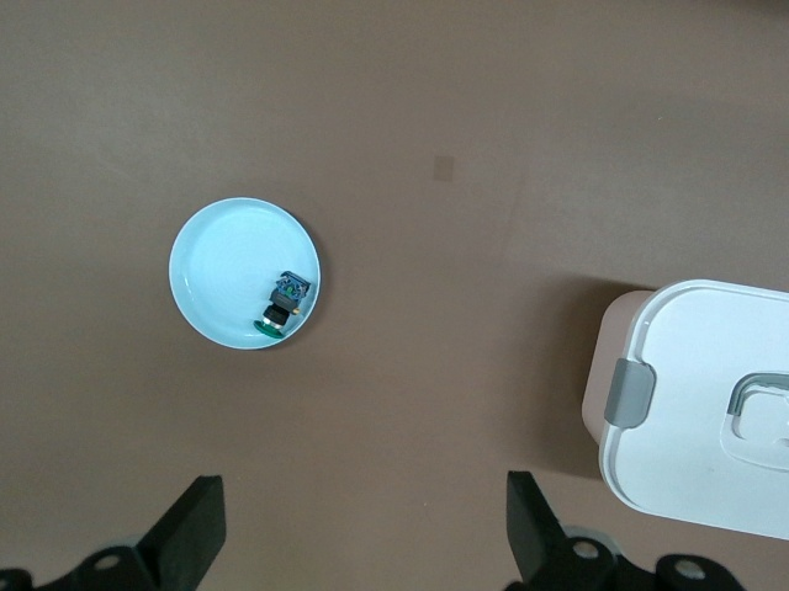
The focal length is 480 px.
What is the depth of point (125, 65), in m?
0.57
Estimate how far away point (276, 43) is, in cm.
56.2
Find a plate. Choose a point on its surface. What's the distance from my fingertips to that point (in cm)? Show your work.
Where the fingertips would meet: at (368, 481), depth ≈ 16.4 cm
Plate: at (222, 264), depth ≈ 59.2 cm
Forward = object depth - fingertip depth = 59.2 - 16.4 = 42.8 cm
Right of the fingertips ≈ -20.8 cm
Down from the fingertips ≈ -10.8 cm
Distance = √(forward² + right² + down²) = √(42.8² + (-20.8)² + (-10.8)²) = 48.8 cm
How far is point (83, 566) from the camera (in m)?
0.10
